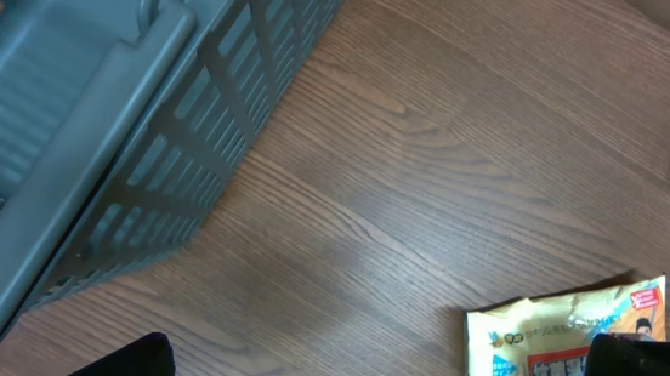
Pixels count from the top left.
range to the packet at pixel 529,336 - 0.399m
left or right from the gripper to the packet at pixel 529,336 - Right
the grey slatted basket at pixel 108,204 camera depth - 0.158m
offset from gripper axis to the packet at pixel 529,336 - Right: 0.160m and down: 0.212m
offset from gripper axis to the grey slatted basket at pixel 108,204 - Left: 0.106m and up: 0.007m
